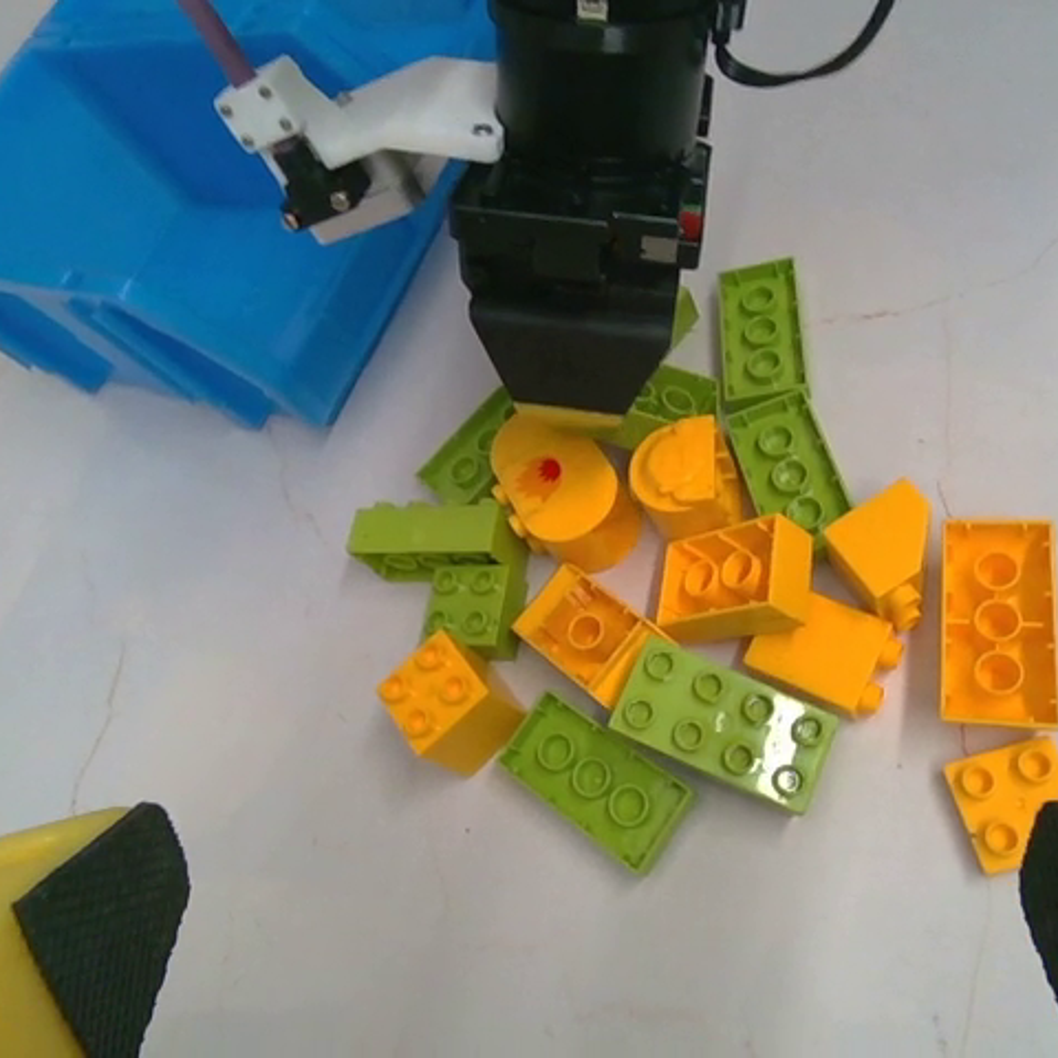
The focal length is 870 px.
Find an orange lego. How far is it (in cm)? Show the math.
Pixel: (997, 563)
Edge pixels: (1001, 523), (1001, 724)
Size in pixels = 724 − 523 = 201 px
Physical size ≈ 6.1 cm
Distance from the camera = focal length × physical size ÷ size in pixels = 870 × 6.1 ÷ 201 = 26.4 cm
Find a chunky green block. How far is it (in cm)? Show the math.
Pixel: (580, 770)
Edge pixels: (520, 726), (671, 836)
Size in pixels = √((671 − 520)² + (836 − 726)²) = 187 px
Physical size ≈ 6.5 cm
Distance from the camera = focal length × physical size ÷ size in pixels = 870 × 6.5 ÷ 187 = 30.2 cm
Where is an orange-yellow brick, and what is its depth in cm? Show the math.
Pixel: (732, 583)
Edge pixels: (662, 587), (813, 568)
Size in pixels = √((813 − 662)² + (587 − 568)²) = 152 px
Physical size ≈ 5.2 cm
Distance from the camera = focal length × physical size ÷ size in pixels = 870 × 5.2 ÷ 152 = 29.8 cm
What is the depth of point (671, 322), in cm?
24.6
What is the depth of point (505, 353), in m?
0.260
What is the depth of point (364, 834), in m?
0.318
